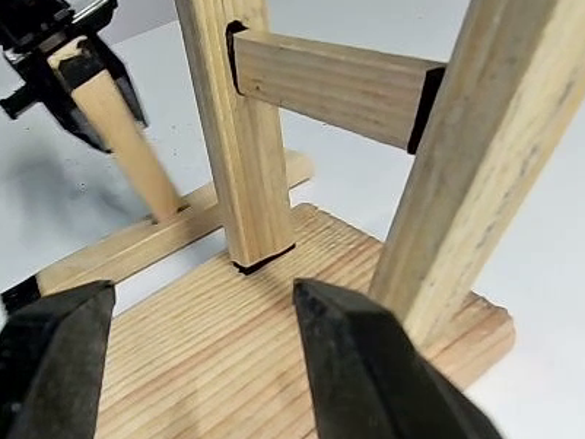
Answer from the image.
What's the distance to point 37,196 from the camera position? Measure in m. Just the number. 0.387
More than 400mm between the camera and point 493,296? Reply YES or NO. NO
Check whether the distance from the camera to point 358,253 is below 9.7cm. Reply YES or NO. NO
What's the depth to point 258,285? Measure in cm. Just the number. 22.6
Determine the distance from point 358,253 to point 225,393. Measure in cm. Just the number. 9.9
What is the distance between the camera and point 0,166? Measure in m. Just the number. 0.452
